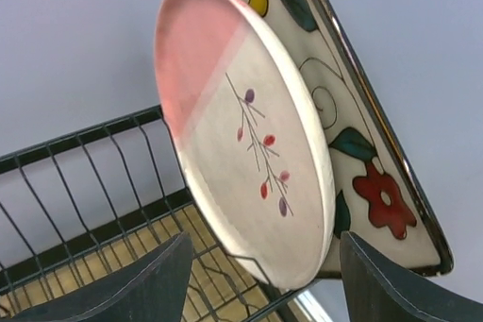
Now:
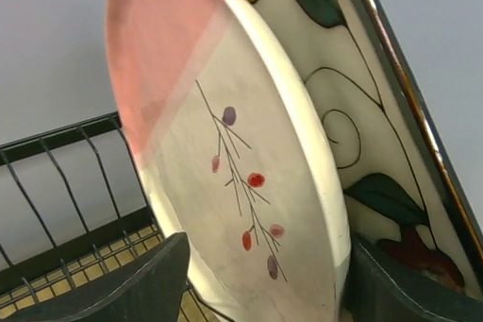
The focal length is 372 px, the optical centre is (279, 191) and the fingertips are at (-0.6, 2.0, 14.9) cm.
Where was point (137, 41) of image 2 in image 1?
[180, 46]
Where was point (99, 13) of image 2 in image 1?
[147, 26]
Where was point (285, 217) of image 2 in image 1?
[290, 164]
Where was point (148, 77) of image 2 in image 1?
[188, 73]
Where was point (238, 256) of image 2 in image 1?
[257, 205]
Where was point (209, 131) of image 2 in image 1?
[235, 109]
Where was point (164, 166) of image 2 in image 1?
[199, 144]
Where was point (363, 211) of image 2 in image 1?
[342, 158]
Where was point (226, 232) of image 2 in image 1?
[248, 187]
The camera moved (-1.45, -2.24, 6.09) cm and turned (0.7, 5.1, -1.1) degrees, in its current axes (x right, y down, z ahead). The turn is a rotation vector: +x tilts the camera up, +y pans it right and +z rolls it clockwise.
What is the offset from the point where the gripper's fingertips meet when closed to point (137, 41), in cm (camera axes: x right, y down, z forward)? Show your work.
Match in image 1: (180, 46)
Lens distortion: small, but the shift is too small to rely on once the turn is undone
Depth by eye ≈ 19.4 cm
Right of the camera = (x - centre x) * depth / focal length = (137 - 279) * 19.4 / 372 = -7.4 cm
Down from the camera = (y - centre y) * depth / focal length = (41 - 191) * 19.4 / 372 = -7.8 cm
Offset = (right, down, depth) - fingertips = (-7.4, -7.8, 19.4) - (-0.6, 2.0, 14.9) = (-6.8, -9.8, 4.5) cm
Between the fingers? no
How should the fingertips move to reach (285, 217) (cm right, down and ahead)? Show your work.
Match in image 1: (290, 164)
Lens distortion: small
With the camera's turn undone = (290, 164) rotated by (-0.7, -5.1, 1.1) degrees = (257, 168)
Parallax in y = 168 - 217 = -49 px
Pixels from centre = 168 - 191 = -23 px
Depth = (focal length * move down - pixels from centre * move ahead) / parallax = (372 * (-2.24) - (-23) * 6.09) / (-49) = (-833.28 - (-140.07)) / (-49) = -693.21 / (-49) = 14.1 cm
Right of the camera = (x - centre x) * depth / focal length = (285 - 279) * 14.1 / 372 = 0.2 cm
Down from the camera = (y - centre y) * depth / focal length = (217 - 191) * 14.1 / 372 = 1.0 cm
Offset = (right, down, depth) - fingertips = (0.2, 1.0, 14.1) - (-0.6, 2.0, 14.9) = (0.8, -1.0, -0.8) cm
Between the fingers? maybe
